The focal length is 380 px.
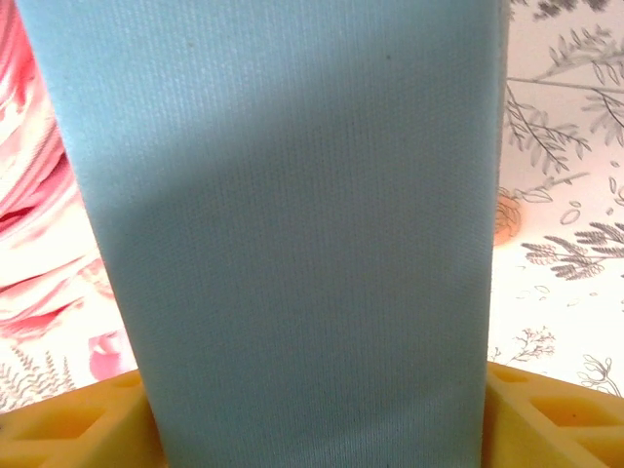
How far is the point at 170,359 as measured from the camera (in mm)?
61

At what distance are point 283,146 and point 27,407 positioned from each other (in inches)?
2.65

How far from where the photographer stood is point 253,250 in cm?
5.6

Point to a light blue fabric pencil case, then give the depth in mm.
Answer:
[292,224], 55 mm

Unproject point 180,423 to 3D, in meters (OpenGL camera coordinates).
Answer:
(-0.023, -0.033, -0.065)

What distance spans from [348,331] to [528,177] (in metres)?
0.159

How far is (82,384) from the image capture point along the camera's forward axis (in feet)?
0.957

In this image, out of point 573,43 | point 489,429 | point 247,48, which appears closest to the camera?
point 247,48

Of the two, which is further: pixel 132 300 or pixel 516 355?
pixel 516 355

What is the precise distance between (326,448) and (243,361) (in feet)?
0.072

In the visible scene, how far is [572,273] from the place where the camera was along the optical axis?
177 millimetres

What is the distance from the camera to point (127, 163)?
5.2 cm

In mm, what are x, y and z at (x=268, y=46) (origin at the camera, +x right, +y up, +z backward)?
(-6, 24, -49)

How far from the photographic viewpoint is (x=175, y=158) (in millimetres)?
52

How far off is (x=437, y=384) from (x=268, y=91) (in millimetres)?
54

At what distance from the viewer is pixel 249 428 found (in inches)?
2.51

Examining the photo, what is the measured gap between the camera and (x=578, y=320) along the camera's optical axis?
0.584 feet

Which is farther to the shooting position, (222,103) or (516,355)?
(516,355)
